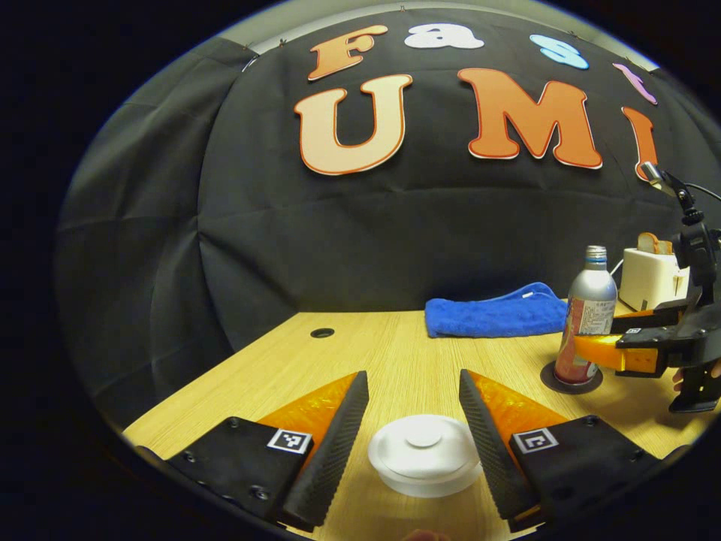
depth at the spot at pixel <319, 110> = 51 centimeters.
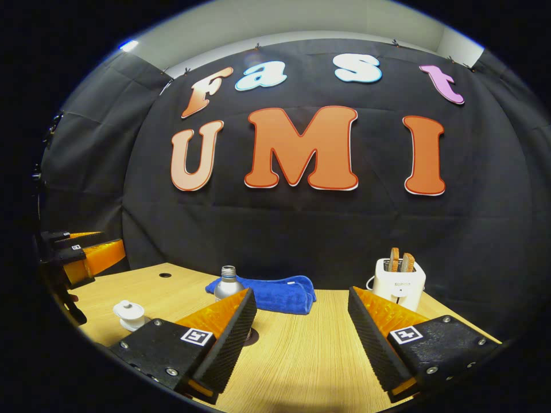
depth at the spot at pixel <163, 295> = 46 centimeters.
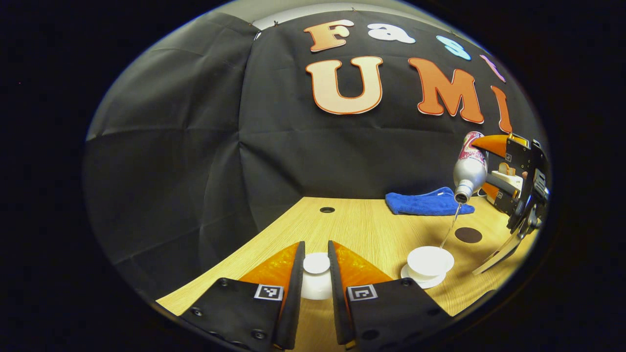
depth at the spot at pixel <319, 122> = 60 centimeters.
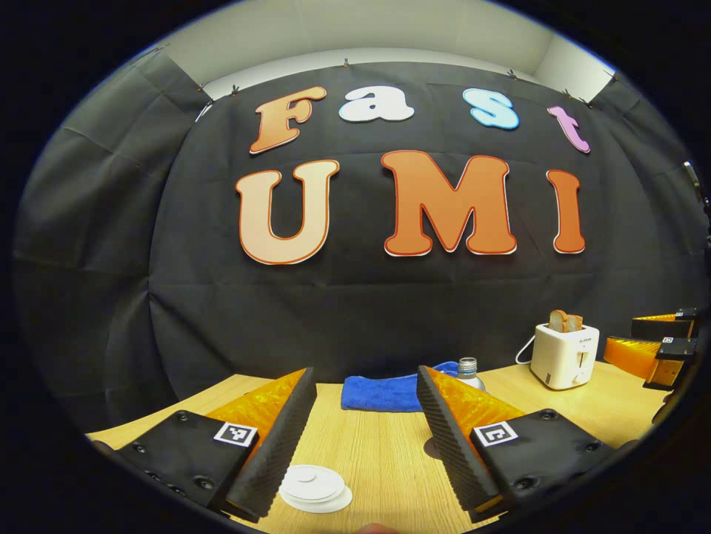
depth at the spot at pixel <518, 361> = 56 centimeters.
